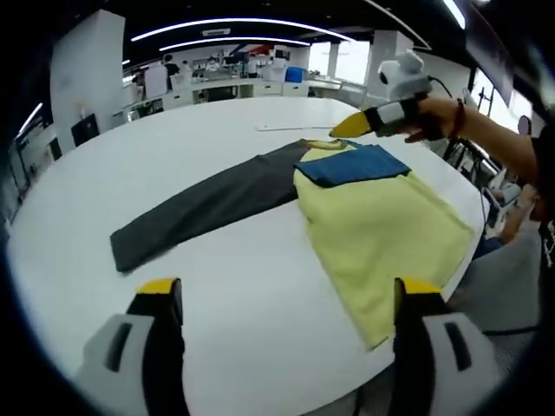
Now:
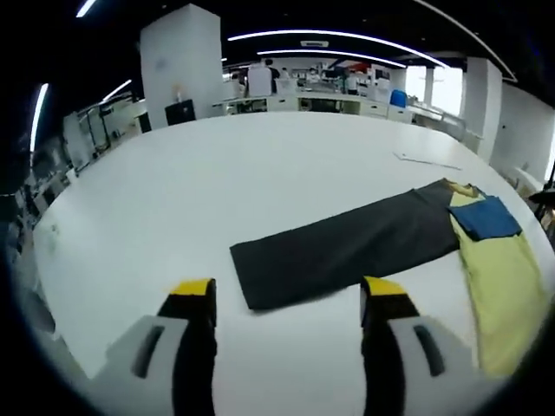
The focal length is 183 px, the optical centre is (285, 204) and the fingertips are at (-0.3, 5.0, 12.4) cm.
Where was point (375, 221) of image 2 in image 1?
[210, 189]
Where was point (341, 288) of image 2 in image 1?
[173, 245]
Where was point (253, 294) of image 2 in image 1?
[122, 261]
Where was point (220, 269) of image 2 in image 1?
[104, 253]
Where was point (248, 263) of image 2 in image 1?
[120, 243]
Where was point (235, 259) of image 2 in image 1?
[113, 243]
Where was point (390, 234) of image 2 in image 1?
[222, 197]
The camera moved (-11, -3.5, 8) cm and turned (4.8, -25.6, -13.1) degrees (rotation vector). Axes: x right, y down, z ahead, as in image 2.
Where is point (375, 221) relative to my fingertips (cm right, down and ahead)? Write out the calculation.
Same point in image 1: (210, 189)
Lens distortion: too large to triangulate
Depth by eye ~ 23.0 cm
Right of the camera ~ 12.4 cm
Down from the camera ~ 2.4 cm
From the fingertips = (right, down, depth) - fingertips = (12.4, 2.4, 23.0) - (-0.3, 5.0, 12.4) = (12.7, -2.6, 10.6) cm
Would closing now pinch that exact spot? no
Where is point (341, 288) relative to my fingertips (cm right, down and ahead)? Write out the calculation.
Same point in image 1: (173, 245)
Lens distortion: too large to triangulate
Depth by eye ~ 16.2 cm
Right of the camera ~ 5.5 cm
Down from the camera ~ 8.3 cm
From the fingertips = (right, down, depth) - fingertips = (5.5, 8.3, 16.2) - (-0.3, 5.0, 12.4) = (5.8, 3.3, 3.8) cm
Would closing now pinch that exact spot? no
